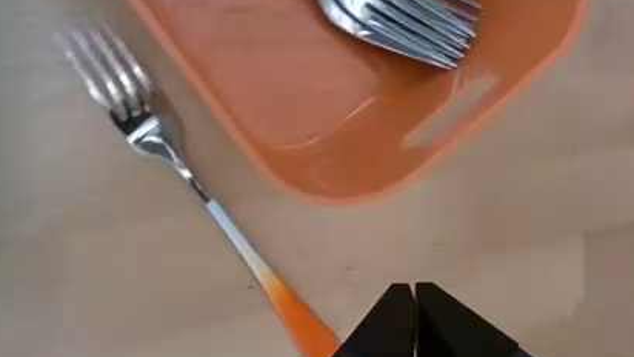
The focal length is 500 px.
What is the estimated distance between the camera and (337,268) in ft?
0.76

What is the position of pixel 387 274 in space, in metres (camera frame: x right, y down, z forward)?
(0.035, 0.047, 0.240)

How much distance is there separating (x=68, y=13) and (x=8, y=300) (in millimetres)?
108

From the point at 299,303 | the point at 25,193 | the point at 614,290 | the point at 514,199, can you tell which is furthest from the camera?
the point at 614,290

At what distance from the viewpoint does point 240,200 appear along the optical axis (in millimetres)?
216

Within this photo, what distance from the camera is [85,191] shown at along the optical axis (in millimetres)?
197

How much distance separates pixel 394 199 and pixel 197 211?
92mm

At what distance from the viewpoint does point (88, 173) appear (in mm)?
197

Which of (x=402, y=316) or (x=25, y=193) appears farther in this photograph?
(x=25, y=193)

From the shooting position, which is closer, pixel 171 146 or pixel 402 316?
pixel 402 316

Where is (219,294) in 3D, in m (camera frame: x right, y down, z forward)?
(-0.041, 0.050, 0.214)

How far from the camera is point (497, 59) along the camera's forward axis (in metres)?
0.19

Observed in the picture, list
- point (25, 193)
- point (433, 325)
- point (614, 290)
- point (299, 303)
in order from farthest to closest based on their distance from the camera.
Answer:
point (614, 290)
point (299, 303)
point (25, 193)
point (433, 325)

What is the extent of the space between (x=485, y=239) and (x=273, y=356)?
12.5cm

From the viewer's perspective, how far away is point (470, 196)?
254 mm

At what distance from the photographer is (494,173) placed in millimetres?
259

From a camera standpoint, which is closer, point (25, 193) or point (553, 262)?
point (25, 193)

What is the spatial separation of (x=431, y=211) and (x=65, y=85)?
0.547 feet

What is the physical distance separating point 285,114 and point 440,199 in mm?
90

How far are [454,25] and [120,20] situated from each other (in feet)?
0.44

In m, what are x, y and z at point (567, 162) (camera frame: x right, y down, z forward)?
(0.144, -0.010, 0.275)

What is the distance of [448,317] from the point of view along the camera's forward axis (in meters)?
0.08

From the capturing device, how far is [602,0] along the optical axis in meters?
0.28
